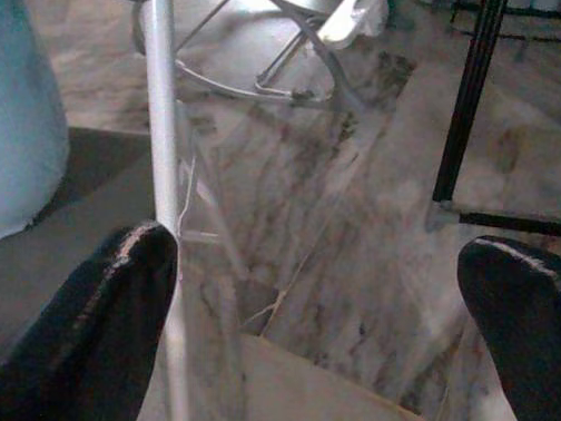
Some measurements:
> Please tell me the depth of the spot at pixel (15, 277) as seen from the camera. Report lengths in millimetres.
343mm
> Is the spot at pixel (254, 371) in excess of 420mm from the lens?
Yes
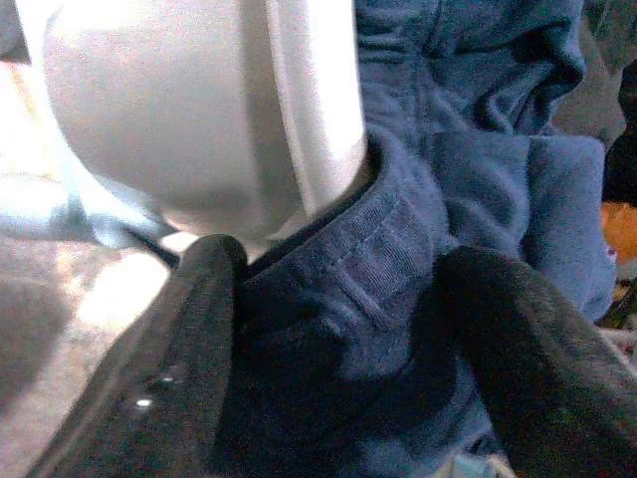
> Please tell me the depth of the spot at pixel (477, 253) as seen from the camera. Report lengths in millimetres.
93mm
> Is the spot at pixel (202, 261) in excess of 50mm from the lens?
Yes
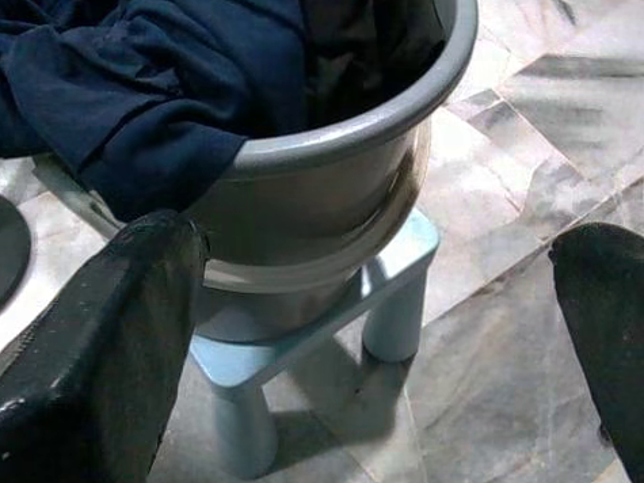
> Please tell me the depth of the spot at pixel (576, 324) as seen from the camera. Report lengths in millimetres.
95mm
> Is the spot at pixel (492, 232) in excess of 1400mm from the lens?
No
